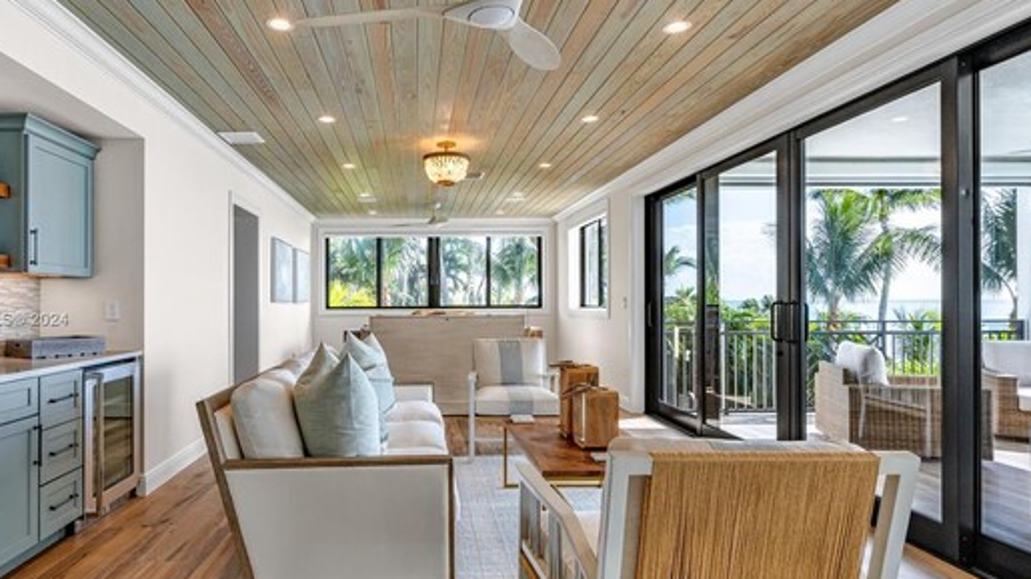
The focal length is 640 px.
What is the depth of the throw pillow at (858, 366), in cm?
339.8
